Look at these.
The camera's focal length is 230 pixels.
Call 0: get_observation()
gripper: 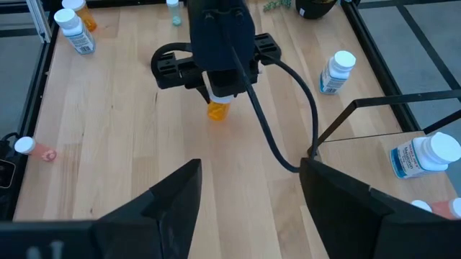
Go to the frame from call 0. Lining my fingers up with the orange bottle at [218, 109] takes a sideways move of 3.1 cm left.
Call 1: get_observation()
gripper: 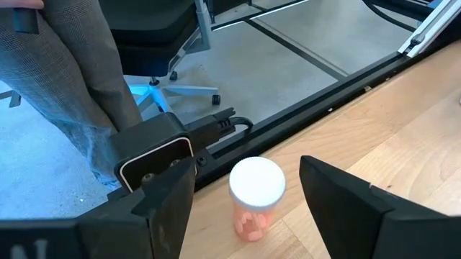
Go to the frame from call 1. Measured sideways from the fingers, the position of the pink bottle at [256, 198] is 0.2 cm right.
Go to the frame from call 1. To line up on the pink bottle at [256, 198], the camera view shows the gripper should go down.
